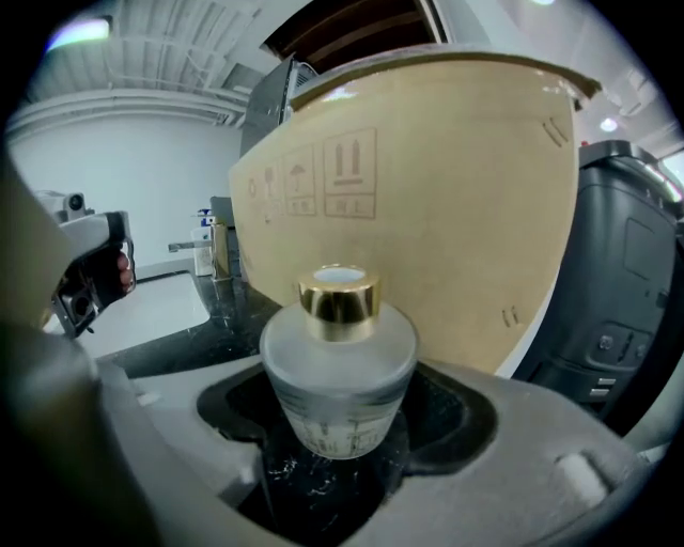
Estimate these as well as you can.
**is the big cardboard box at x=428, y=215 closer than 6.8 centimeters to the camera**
no

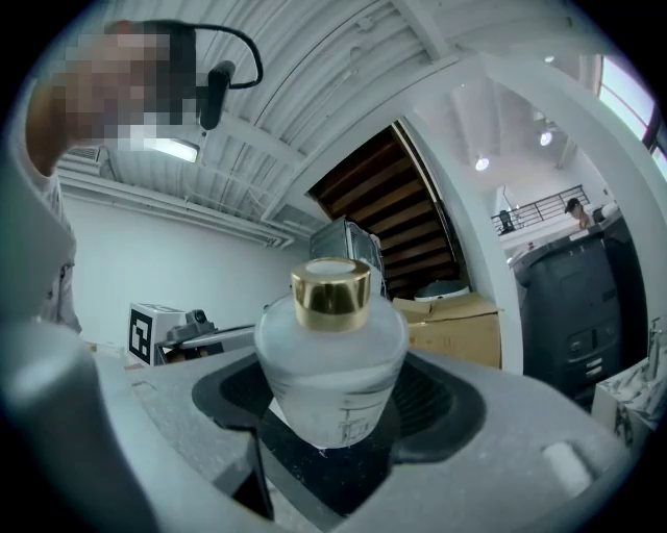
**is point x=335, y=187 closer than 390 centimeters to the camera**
yes

